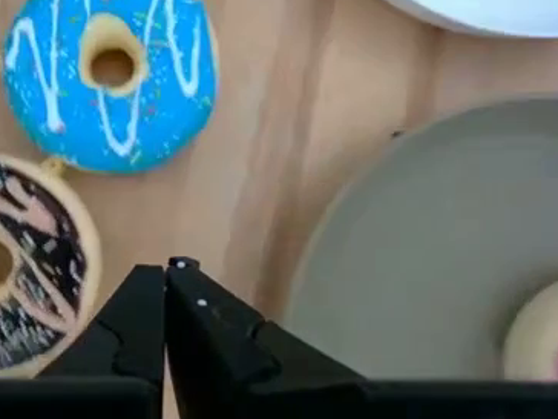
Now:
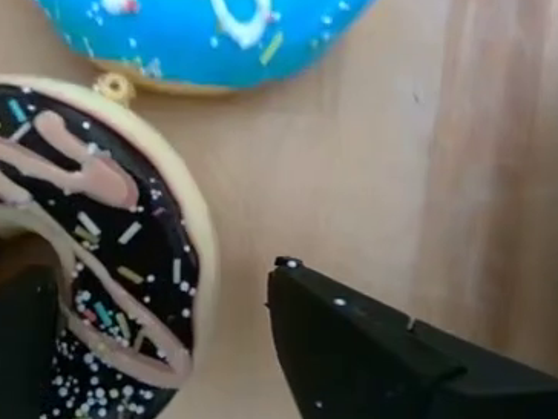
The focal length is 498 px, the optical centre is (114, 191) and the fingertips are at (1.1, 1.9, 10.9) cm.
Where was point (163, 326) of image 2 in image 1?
[62, 297]
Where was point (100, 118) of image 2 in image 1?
[40, 184]
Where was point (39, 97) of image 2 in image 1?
[9, 169]
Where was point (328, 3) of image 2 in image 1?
[167, 136]
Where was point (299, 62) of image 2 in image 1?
[153, 163]
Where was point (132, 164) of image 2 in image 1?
[54, 210]
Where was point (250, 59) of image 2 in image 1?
[124, 161]
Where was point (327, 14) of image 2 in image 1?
[166, 141]
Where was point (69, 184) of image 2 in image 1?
[20, 218]
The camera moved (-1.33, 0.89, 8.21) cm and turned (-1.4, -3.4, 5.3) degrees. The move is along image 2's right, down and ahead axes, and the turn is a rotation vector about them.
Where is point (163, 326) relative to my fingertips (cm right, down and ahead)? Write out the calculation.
Match in image 1: (62, 297)
Lens distortion: small
Corrected for the turn = (62, 297) rotated by (1.4, 3.4, -5.3) degrees = (101, 287)
Parallax in x = 101 - 163 = -62 px
Pixels from centre = 101 - 114 = -13 px
Depth = (focal length × move right - pixels from centre × move ahead) / parallax = (498 × (-1.33) - (-13) × 8.21) / (-62) = (-662.34 - (-106.73)) / (-62) = -555.61 / (-62) = 9.0 cm
Right of the camera = (x - centre x) × depth / focal length = (163 - 114) × 9.0 / 498 = 0.9 cm
Down from the camera = (y - centre y) × depth / focal length = (326 - 191) × 9.0 / 498 = 2.4 cm
Offset = (right, down, depth) - fingertips = (0.9, 2.4, 9.0) - (1.1, 1.9, 10.9) = (-0.2, 0.5, -1.9) cm
Would closing now pinch that exact spot? yes
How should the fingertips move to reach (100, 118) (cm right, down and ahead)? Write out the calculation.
Match in image 1: (40, 184)
Lens distortion: small
Corrected for the turn = (40, 184) rotated by (1.4, 3.4, -5.3) degrees = (69, 177)
Parallax in y = 177 - 118 = 59 px
Pixels from centre = 177 - 191 = -14 px
Depth = (focal length × move down - pixels from centre × move ahead) / parallax = (498 × 0.89 - (-14) × 8.21) / 59 = (443.22 - (-114.94)) / 59 = 558.16 / 59 = 9.5 cm
Right of the camera = (x - centre x) × depth / focal length = (100 - 114) × 9.5 / 498 = -0.3 cm
Down from the camera = (y - centre y) × depth / focal length = (118 - 191) × 9.5 / 498 = -1.4 cm
Offset = (right, down, depth) - fingertips = (-0.3, -1.4, 9.5) - (1.1, 1.9, 10.9) = (-1.4, -3.3, -1.4) cm
Would closing now pinch that exact spot? no
